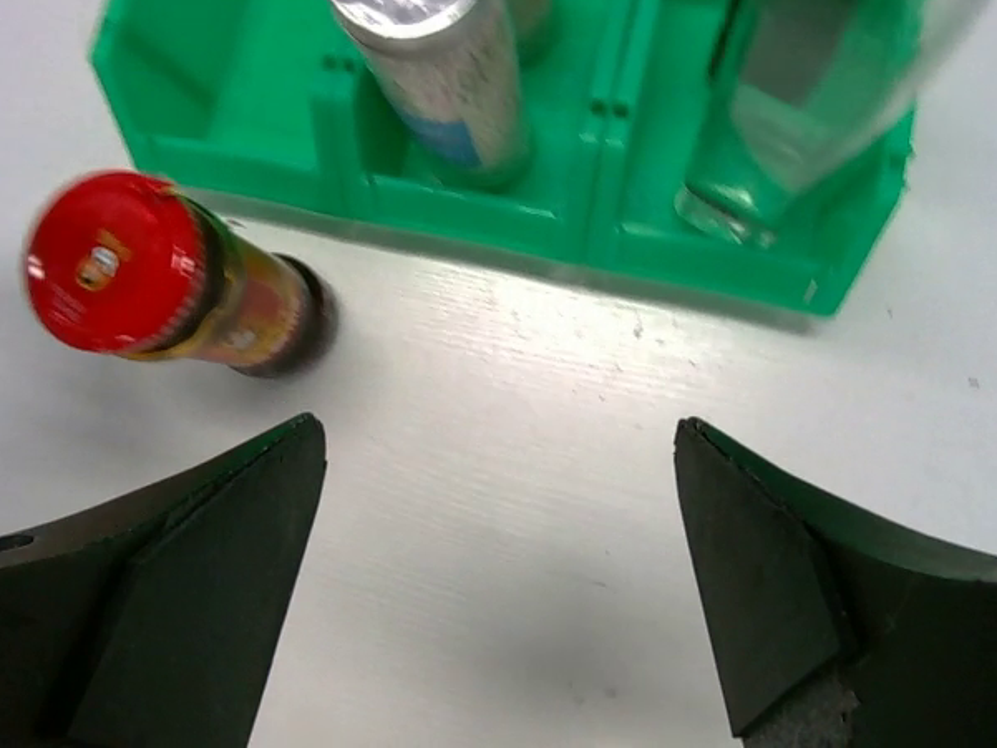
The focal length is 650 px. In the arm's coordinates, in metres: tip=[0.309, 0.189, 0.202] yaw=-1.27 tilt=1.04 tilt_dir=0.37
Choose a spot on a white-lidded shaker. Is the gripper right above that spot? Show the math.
White-lidded shaker: pixel (423, 14)
Going straight down, the gripper lands at: (559, 446)
Gap right in the picture ≈ -0.032 m
Gap up in the picture ≈ 0.133 m
Picture right, in the arm's axes = (cos(yaw), sin(yaw)) = (cos(-1.27), sin(-1.27)) = (0.296, -0.955)
Picture up, in the arm's axes = (-sin(yaw), cos(yaw)) = (0.955, 0.296)
Move = gap right * picture right + gap up * picture up = -0.032 * (0.296, -0.955) + 0.133 * (0.955, 0.296) = (0.118, 0.070) m
New position = tip + move = (0.309, 0.189) + (0.118, 0.070) = (0.427, 0.259) m
Length of the move = sqrt(0.118^2 + 0.070^2) = 0.137 m
Lined up (within 0.02 m)? 0.137 >= 0.02, so no
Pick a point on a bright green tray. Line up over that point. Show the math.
Bright green tray: pixel (239, 93)
Going straight down, the gripper lands at: (559, 446)
Gap right in the picture ≈ -0.185 m
Gap up in the picture ≈ 0.202 m
Picture right, in the arm's axes = (cos(yaw), sin(yaw)) = (cos(-1.27), sin(-1.27)) = (0.296, -0.955)
Picture up, in the arm's axes = (-sin(yaw), cos(yaw)) = (0.955, 0.296)
Move = gap right * picture right + gap up * picture up = -0.185 * (0.296, -0.955) + 0.202 * (0.955, 0.296) = (0.138, 0.236) m
New position = tip + move = (0.309, 0.189) + (0.138, 0.236) = (0.447, 0.425) m
Length of the move = sqrt(0.138^2 + 0.236^2) = 0.273 m
Lined up to begin with (within 0.02 m)? 0.273 >= 0.02, so no
